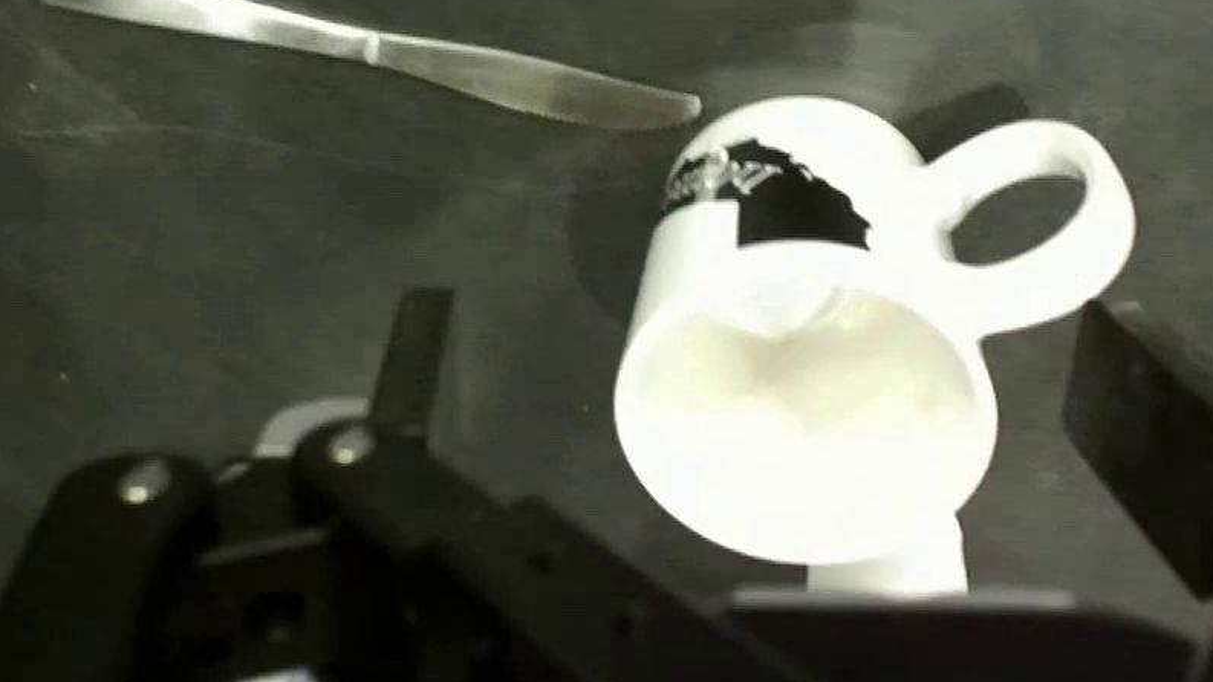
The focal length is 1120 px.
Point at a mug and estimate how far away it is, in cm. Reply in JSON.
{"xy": [802, 378], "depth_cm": 33.4}
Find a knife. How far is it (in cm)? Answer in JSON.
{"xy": [531, 84], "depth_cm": 34.9}
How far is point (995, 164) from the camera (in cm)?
31.0
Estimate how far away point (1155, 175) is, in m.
0.33
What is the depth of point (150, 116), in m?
0.38
